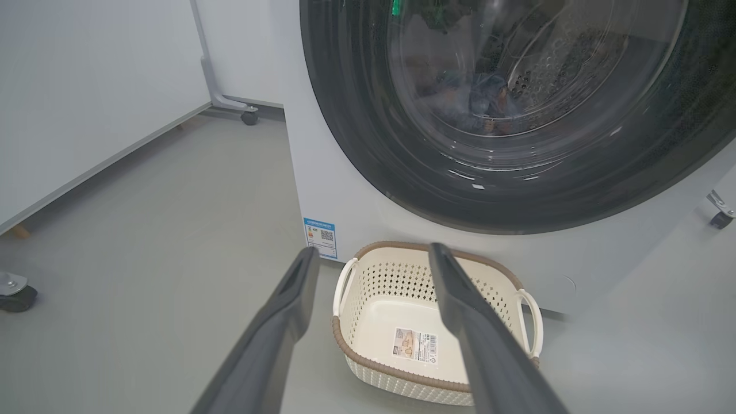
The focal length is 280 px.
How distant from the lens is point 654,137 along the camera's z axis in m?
0.305

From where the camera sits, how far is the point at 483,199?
0.415 metres

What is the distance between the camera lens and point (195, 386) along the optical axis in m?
0.406

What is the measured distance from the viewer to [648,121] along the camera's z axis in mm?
300

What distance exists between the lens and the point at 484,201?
415 mm

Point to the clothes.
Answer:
(476, 106)

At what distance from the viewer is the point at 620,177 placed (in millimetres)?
333
